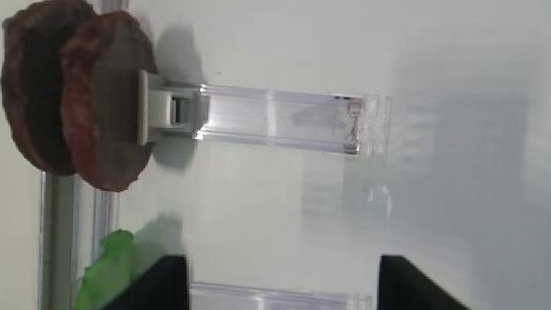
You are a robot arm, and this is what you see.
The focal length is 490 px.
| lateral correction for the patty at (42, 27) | left |
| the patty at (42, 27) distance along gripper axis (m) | 0.13 |
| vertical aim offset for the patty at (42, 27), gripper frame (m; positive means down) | -0.05 |
